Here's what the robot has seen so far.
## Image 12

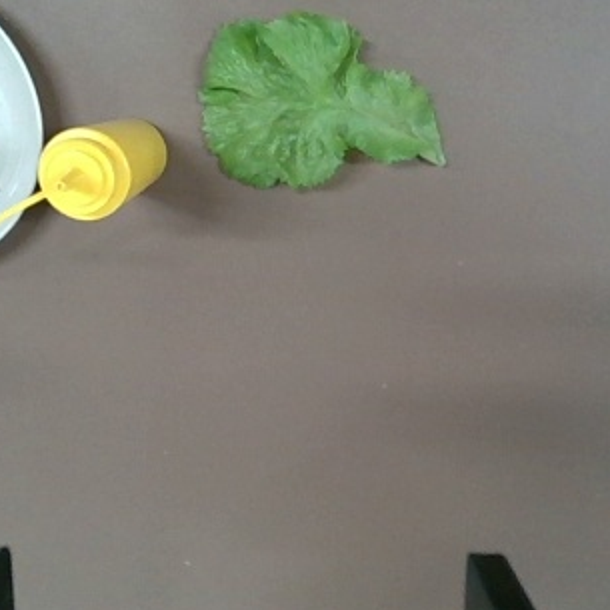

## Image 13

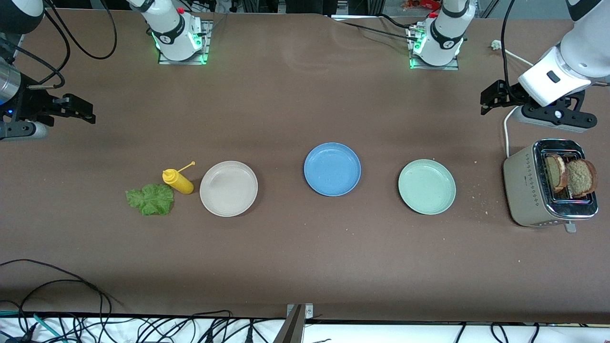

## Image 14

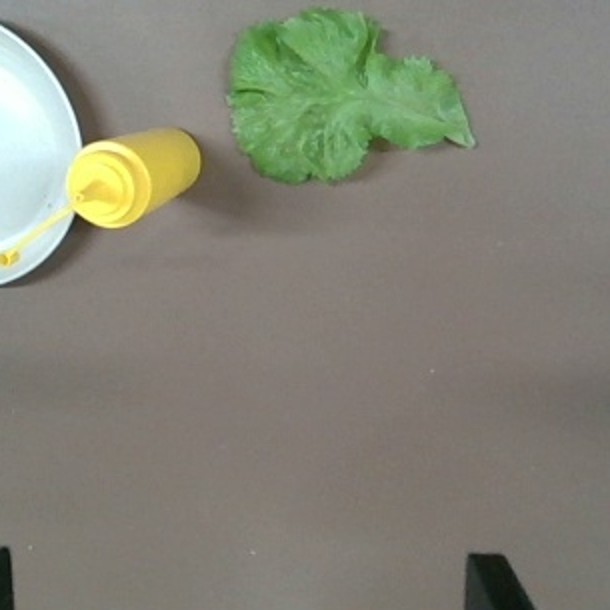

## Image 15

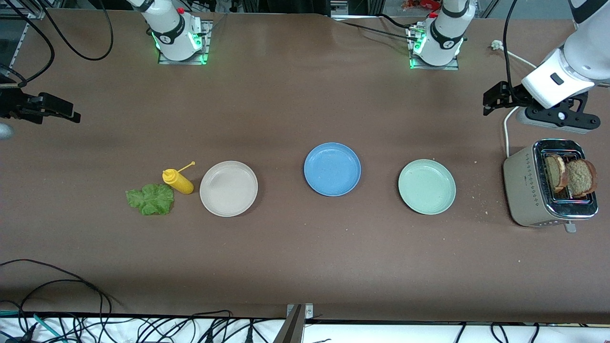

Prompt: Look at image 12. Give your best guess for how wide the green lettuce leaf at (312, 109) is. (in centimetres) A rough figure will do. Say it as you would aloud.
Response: fourteen centimetres

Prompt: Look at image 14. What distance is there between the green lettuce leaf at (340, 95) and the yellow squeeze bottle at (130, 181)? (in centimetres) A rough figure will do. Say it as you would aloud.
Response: seventeen centimetres

